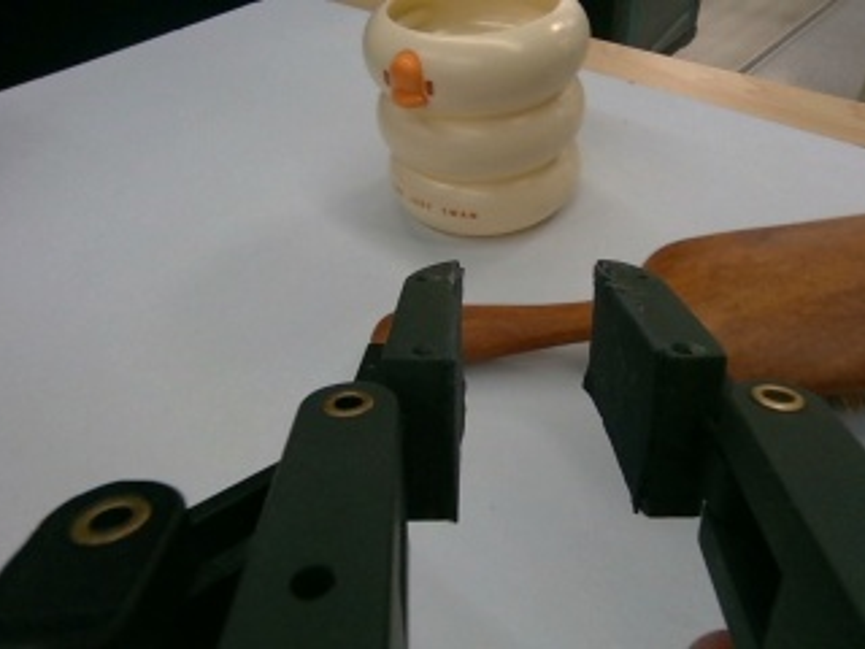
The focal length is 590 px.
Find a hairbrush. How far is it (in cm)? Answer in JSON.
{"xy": [863, 304], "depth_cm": 19.4}
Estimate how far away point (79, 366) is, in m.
0.259
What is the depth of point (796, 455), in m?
0.064
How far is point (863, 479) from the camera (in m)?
0.060
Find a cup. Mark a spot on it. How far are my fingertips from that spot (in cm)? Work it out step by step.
Where the fingertips would meet: at (532, 358), depth ≈ 11.2 cm
Cup: at (479, 114), depth ≈ 25.3 cm
Ahead = object depth - fingertip depth = 25.3 - 11.2 = 14.1 cm
Right of the fingertips ≈ -1.1 cm
Down from the fingertips ≈ -9.6 cm
Straight-line distance = √(ahead² + right² + down²) = √(14.1² + (-1.1)² + (-9.6)²) = 17.1 cm
